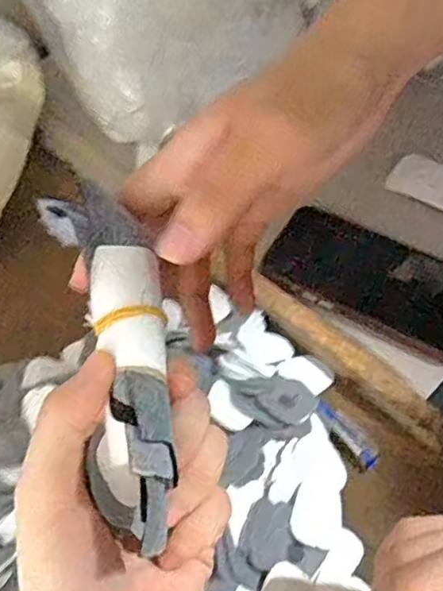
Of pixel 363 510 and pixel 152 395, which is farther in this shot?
pixel 363 510

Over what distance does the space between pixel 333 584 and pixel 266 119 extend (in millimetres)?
278

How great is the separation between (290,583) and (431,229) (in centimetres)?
30.3

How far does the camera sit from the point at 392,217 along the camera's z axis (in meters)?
0.533

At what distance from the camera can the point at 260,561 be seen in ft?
1.204

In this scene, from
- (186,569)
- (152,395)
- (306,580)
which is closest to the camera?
(152,395)

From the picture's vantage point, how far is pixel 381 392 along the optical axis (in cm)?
42.7

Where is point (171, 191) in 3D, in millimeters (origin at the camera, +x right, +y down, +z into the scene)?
(-22, -45, 265)

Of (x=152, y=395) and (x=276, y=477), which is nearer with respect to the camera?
(x=152, y=395)

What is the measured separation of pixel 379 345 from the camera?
452 millimetres

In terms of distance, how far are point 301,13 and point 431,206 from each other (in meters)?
0.192

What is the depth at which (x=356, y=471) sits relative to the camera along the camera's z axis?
1.346ft

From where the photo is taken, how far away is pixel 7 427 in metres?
0.414

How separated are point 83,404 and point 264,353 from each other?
0.790 feet

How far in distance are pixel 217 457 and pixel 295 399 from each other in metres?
0.178

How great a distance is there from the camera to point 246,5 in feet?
1.530

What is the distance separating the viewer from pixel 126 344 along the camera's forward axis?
226 mm

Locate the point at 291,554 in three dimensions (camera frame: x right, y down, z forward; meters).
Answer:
(0.041, 0.152, 0.373)

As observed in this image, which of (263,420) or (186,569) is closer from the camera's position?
(186,569)

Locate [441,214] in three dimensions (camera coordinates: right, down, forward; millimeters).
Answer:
(183, -67, 517)

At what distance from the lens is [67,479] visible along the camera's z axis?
0.715 ft

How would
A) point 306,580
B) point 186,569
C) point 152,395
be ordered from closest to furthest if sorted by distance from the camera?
1. point 152,395
2. point 186,569
3. point 306,580

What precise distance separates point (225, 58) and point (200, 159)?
223 mm
